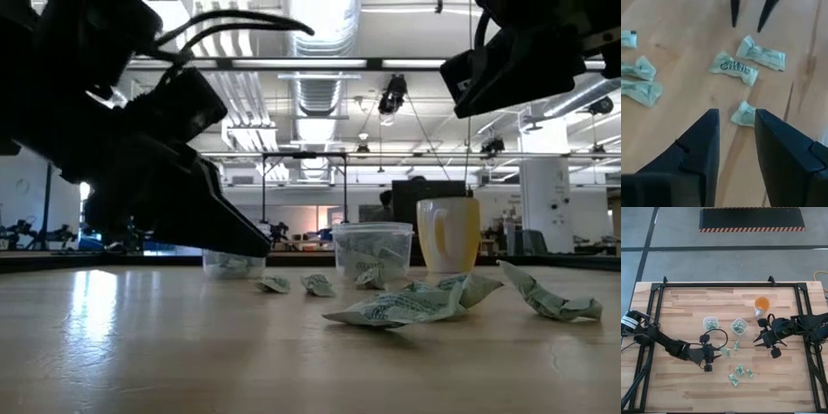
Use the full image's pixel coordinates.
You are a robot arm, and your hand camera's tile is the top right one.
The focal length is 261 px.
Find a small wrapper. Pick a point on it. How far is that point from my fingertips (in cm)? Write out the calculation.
Where the fingertips would meet: pixel (742, 123), depth ≈ 10.9 cm
Small wrapper: pixel (743, 114), depth ≈ 26.7 cm
Forward = object depth - fingertip depth = 26.7 - 10.9 = 15.8 cm
Right of the fingertips ≈ 1.5 cm
Down from the fingertips ≈ 1.7 cm
Total distance = √(forward² + right² + down²) = √(15.8² + 1.5² + 1.7²) = 16.0 cm
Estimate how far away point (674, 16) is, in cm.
32.7
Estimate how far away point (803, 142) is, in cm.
7.7
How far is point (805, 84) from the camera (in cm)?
30.7
